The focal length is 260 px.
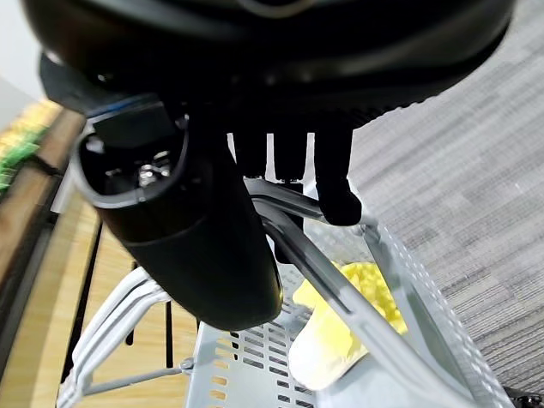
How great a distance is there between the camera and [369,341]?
0.335 feet

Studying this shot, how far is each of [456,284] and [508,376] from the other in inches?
6.71

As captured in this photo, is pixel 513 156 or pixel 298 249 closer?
pixel 298 249

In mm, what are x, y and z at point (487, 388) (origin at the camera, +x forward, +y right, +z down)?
(163, 141, 121)

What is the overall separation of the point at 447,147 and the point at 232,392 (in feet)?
2.521

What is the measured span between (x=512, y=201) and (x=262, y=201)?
0.684 meters

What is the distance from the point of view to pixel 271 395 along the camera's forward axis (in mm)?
265

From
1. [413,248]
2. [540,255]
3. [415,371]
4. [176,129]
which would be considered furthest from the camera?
[413,248]

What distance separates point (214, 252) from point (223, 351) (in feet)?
0.792

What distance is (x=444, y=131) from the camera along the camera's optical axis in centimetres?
73.6

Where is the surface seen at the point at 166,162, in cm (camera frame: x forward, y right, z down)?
(6.1, -2.5, -1.0)

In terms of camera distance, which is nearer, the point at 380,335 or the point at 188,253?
the point at 188,253

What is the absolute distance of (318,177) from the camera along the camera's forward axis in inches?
4.48

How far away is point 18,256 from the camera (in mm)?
425

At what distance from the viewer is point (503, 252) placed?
0.520m

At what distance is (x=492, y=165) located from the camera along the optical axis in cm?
61.6

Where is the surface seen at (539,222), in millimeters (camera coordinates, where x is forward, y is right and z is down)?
(510, 530, 37)

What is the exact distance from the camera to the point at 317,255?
10.5 cm

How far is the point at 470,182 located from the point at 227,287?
2.433 ft

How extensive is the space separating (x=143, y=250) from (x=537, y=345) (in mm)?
646

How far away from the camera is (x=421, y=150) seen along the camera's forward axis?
75.1 centimetres

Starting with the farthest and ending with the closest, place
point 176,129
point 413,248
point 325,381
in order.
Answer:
point 413,248
point 325,381
point 176,129

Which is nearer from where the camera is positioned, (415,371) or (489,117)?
(415,371)
